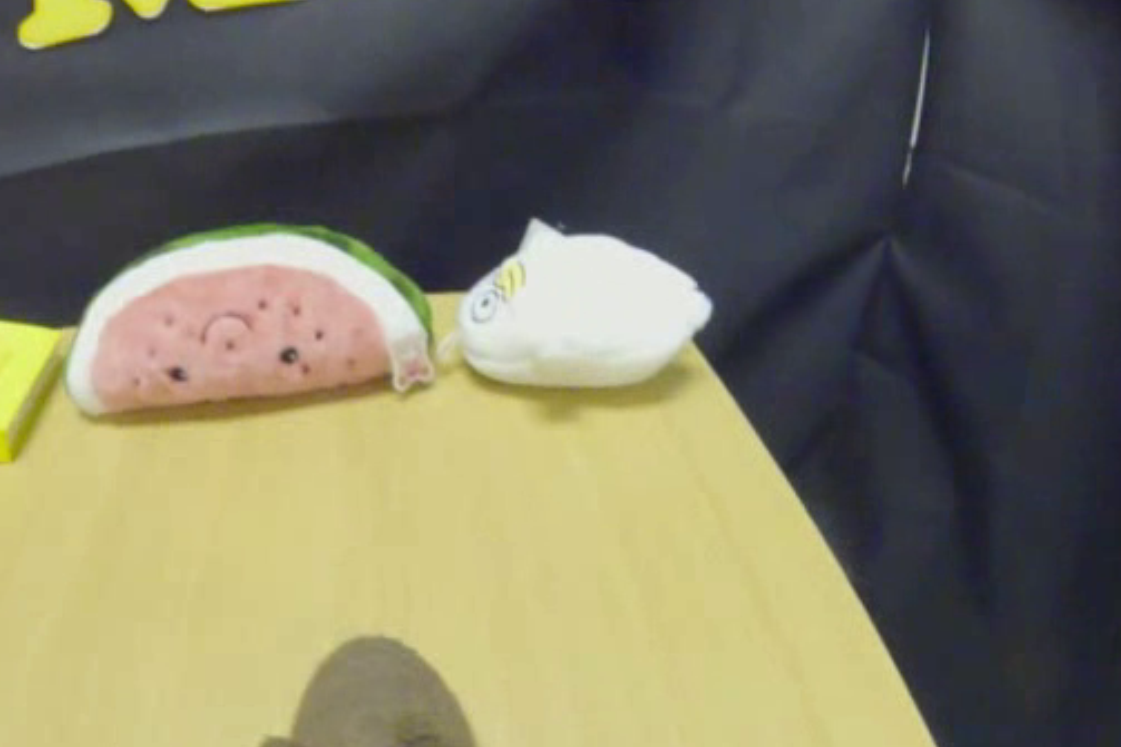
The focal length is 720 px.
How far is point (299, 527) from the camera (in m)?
0.460
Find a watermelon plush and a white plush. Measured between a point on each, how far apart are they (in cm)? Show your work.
Watermelon plush: at (250, 319), depth: about 51.3 cm
White plush: at (582, 306), depth: about 52.0 cm
Gap in the image plane: about 24.9 cm
Depth gap = 52.0 - 51.3 = 0.7 cm
Distance = sqrt(gap in the image plane^2 + depth gap^2) = sqrt(24.9^2 + 0.7^2) = 24.9 cm
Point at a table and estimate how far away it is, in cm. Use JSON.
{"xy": [455, 547], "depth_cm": 44.6}
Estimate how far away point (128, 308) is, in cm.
49.6
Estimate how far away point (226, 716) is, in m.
0.333
